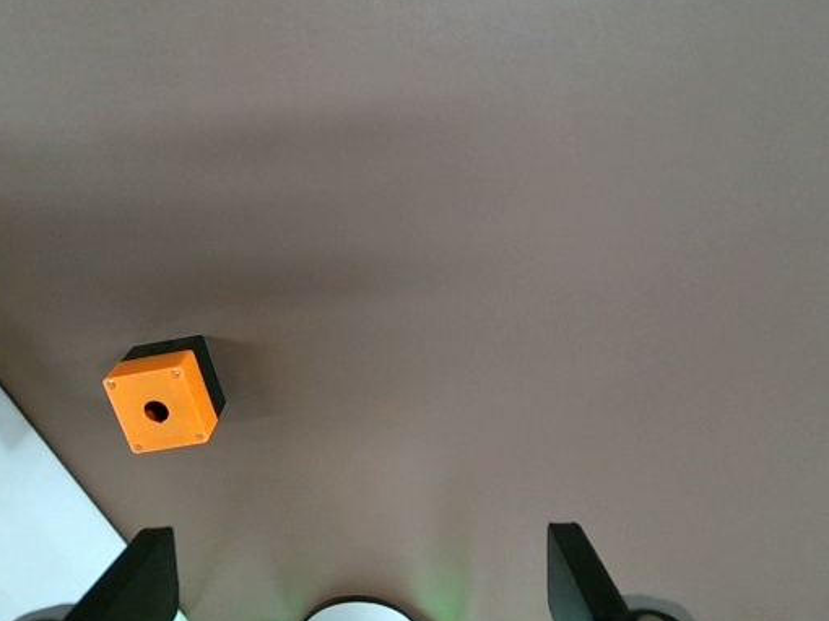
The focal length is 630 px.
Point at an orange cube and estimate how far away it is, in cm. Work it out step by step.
Location: (163, 399)
Opposite edges: (113, 406), (218, 388)
Apparent size = √((218 − 113)² + (406 − 388)²) = 107 px
Physical size ≈ 9.0 cm
Distance = focal length × physical size ÷ apparent size = 630 × 9.0 ÷ 107 = 53.0 cm
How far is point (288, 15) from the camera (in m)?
0.478
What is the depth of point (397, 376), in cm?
59.6
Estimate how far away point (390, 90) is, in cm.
49.9
